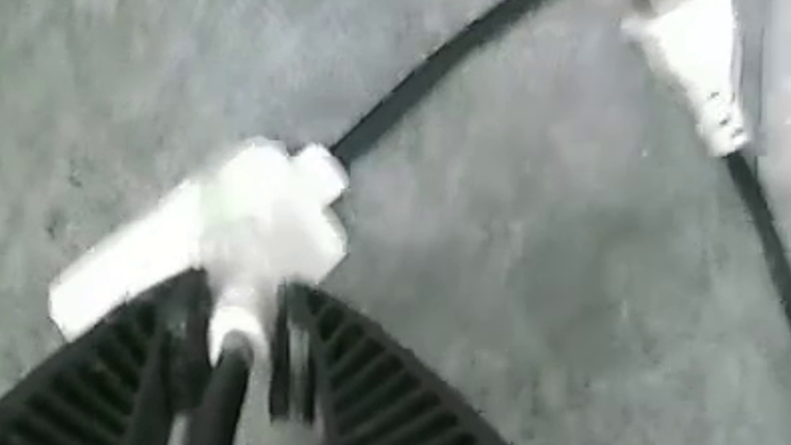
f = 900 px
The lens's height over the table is 0.18 m.
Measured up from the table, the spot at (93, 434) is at 0.08 m.
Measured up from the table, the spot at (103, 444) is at 0.08 m.
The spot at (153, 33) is 0.00 m above the table.
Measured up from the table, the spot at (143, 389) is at 0.07 m.
